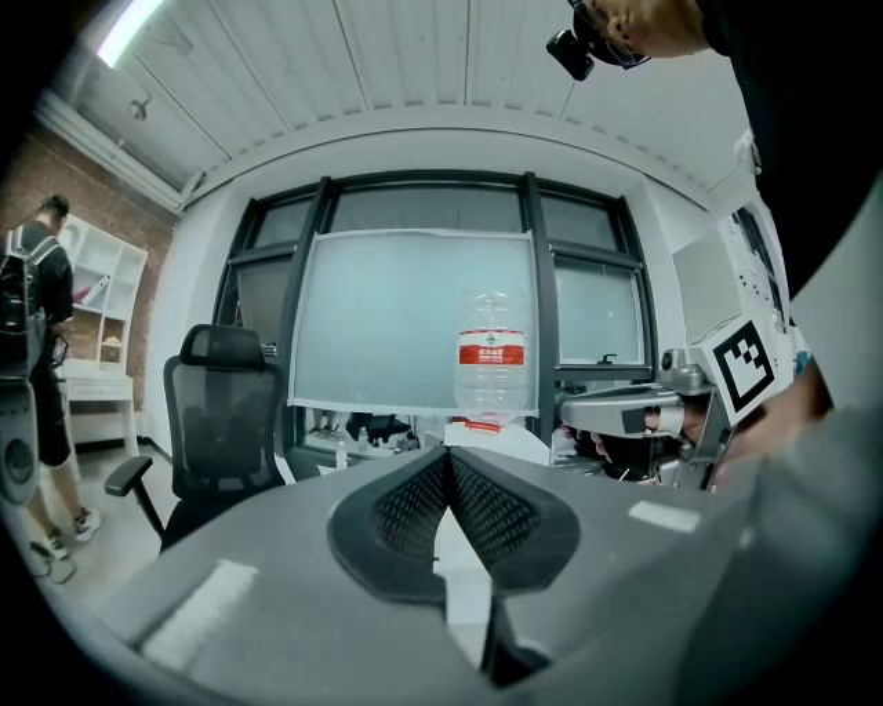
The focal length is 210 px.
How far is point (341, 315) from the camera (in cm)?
125.9
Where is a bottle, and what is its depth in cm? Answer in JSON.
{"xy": [491, 381], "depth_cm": 56.9}
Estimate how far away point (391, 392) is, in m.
1.213
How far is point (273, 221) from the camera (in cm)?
142.2
